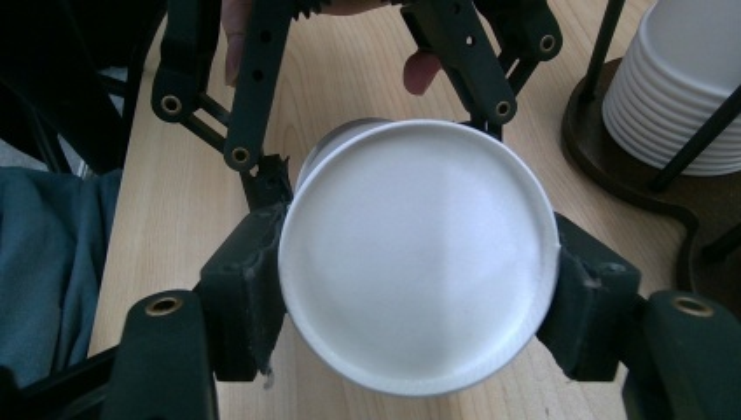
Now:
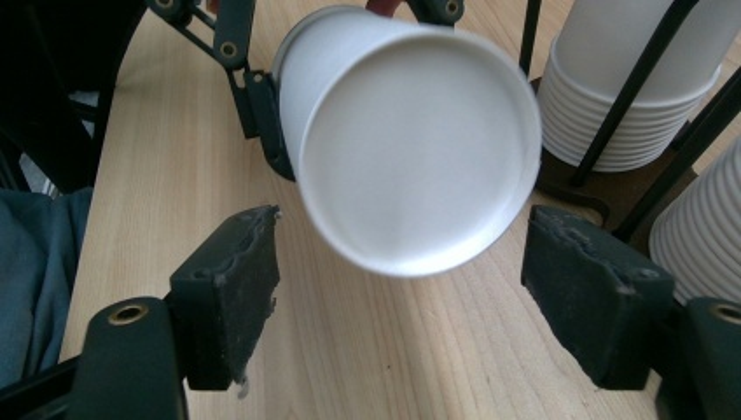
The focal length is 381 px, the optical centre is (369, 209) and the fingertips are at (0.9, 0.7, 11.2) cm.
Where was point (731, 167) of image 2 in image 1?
out of view
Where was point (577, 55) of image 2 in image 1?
[673, 34]
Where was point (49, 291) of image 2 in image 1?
[77, 282]
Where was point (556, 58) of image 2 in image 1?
[646, 34]
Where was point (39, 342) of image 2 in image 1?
[67, 336]
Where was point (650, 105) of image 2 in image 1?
out of view
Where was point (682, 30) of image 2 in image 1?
out of view
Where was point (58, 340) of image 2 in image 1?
[86, 334]
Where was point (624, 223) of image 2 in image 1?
[724, 238]
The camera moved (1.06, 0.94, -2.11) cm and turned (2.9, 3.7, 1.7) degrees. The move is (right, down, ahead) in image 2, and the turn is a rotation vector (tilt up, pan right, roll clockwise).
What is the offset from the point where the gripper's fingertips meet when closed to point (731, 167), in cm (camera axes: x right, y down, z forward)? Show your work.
Match in image 1: out of view, so can't triangulate
Depth by eye ~ 13.9 cm
Right of the camera = (x - centre x) * depth / focal length = (731 - 369) * 13.9 / 381 = 13.2 cm
Down from the camera = (y - centre y) * depth / focal length = (167 - 209) * 13.9 / 381 = -1.5 cm
Offset = (right, down, depth) - fingertips = (13.2, -1.5, 13.9) - (0.9, 0.7, 11.2) = (12.3, -2.2, 2.7) cm
Is that point where the fingertips would close? no
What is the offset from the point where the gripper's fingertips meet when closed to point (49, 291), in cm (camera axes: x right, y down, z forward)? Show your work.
Match in image 1: (77, 282)
Lens distortion: small
Corrected for the turn = (77, 282) rotated by (-2.9, -3.7, -1.7) degrees = (35, 316)
Parallax in y = 316 - 291 = 25 px
Pixels from centre = 316 - 209 = 107 px
Depth = (focal length * move down - pixels from centre * move ahead) / parallax = (381 * 0.94 - 107 * (-2.11)) / 25 = (358.14 - (-225.77)) / 25 = 583.91 / 25 = 23.4 cm
Right of the camera ~ -19.9 cm
Down from the camera ~ 5.1 cm
Offset = (right, down, depth) - fingertips = (-19.9, 5.1, 23.4) - (0.9, 0.7, 11.2) = (-20.8, 4.4, 12.2) cm
Is that point where the fingertips would close? no
